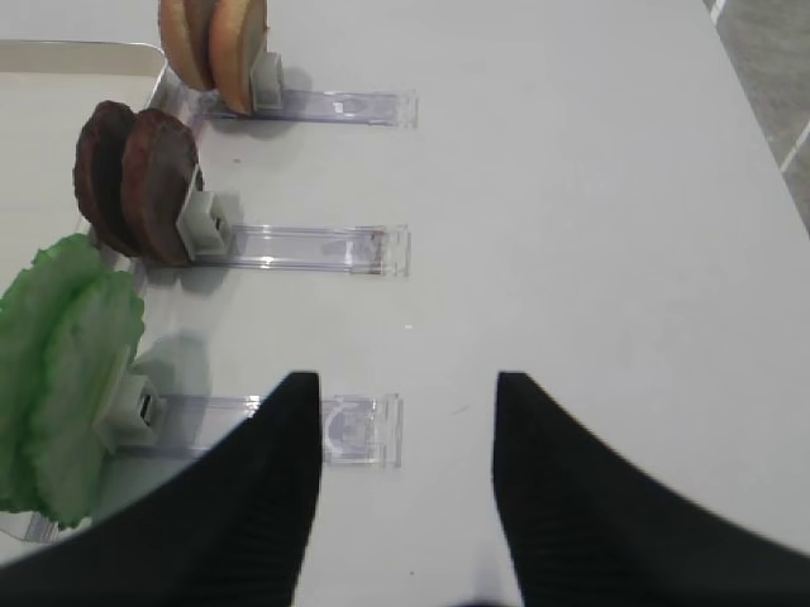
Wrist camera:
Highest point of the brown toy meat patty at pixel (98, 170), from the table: 3.6 in.
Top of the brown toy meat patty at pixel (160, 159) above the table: 3.7 in.
